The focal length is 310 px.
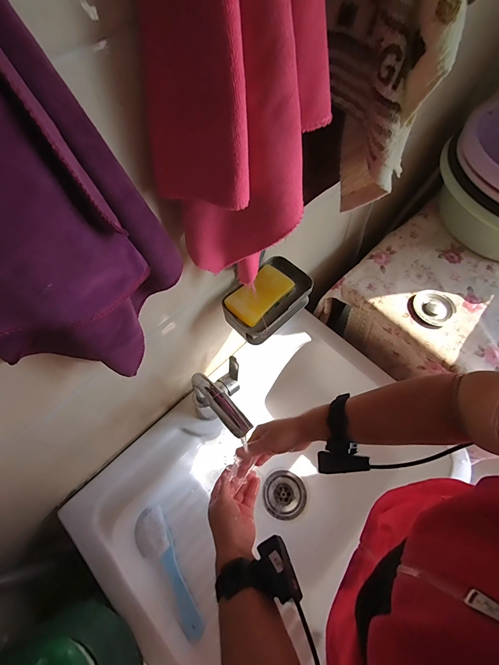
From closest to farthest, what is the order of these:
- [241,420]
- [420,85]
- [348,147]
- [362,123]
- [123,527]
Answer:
[420,85] → [362,123] → [348,147] → [241,420] → [123,527]

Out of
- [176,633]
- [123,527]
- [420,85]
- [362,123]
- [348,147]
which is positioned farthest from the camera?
[123,527]

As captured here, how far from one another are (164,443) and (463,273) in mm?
771

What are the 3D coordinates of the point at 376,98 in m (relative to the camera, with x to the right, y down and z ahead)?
(0.110, -0.204, 0.273)

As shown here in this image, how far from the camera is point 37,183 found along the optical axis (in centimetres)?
15.9

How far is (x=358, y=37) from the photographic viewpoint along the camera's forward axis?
0.276 meters

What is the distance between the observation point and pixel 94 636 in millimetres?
404

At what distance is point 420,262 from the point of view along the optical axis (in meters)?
0.683

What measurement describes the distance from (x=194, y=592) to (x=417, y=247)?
2.733 feet

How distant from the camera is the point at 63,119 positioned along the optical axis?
0.579ft

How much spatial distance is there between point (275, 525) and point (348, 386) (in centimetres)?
35.1

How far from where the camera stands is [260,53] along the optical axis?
0.187 m

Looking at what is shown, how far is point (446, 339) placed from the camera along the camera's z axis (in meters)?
0.607

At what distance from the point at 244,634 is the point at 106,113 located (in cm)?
51.3

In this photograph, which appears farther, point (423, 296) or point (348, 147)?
point (423, 296)

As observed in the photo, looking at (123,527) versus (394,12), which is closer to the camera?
(394,12)

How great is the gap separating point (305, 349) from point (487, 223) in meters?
0.434

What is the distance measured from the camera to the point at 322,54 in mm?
220

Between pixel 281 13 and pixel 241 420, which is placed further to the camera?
pixel 241 420

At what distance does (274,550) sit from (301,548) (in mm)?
294

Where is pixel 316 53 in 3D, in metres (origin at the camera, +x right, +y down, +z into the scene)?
(0.047, -0.194, 0.218)

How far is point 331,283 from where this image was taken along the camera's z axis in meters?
0.851

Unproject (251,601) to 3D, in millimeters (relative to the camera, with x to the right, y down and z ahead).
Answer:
(2, 315, 367)
